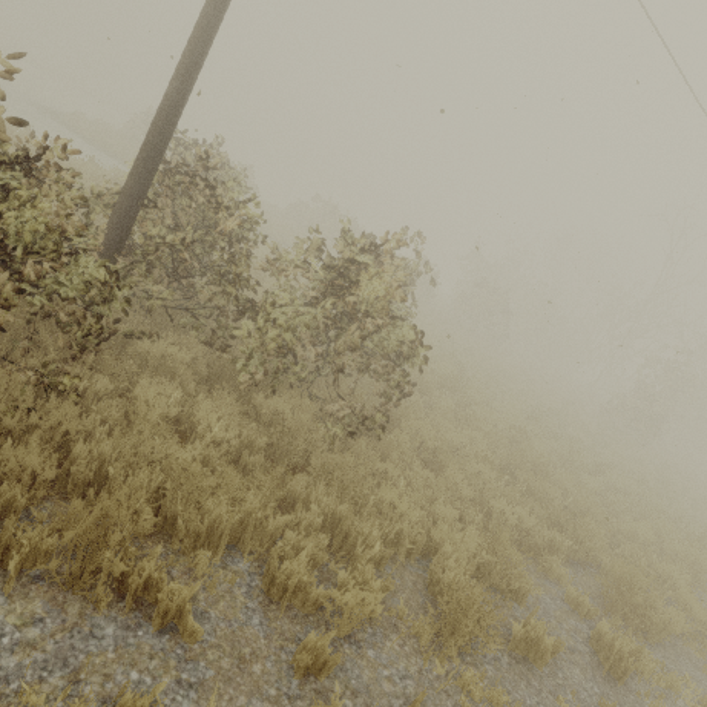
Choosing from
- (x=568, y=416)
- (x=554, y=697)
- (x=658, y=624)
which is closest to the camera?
(x=554, y=697)

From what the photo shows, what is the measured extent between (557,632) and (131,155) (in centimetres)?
2581

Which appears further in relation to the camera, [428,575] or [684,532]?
[684,532]

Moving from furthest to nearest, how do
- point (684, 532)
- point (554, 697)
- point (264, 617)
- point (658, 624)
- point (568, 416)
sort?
point (568, 416)
point (684, 532)
point (658, 624)
point (554, 697)
point (264, 617)

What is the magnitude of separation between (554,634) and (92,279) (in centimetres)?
595

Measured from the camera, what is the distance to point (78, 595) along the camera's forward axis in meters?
3.37

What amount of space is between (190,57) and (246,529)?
18.0ft

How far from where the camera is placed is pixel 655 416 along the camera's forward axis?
21.5 metres

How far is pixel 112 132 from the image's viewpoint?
2751 centimetres

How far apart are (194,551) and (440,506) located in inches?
127

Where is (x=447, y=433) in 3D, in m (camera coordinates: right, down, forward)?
(1.84, 1.50, 9.48)

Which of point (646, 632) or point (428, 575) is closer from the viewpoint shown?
point (428, 575)

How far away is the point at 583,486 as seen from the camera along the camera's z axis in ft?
34.4

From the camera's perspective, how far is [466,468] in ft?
26.0

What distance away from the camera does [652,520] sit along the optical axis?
11063 millimetres

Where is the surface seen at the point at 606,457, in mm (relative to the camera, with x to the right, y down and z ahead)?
(7890, 3189, 14999)

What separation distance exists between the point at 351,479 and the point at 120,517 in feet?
9.22

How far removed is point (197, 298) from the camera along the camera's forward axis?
341 inches

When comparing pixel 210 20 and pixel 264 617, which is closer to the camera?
pixel 264 617

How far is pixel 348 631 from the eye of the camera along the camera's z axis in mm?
4071

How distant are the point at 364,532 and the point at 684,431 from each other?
31122mm
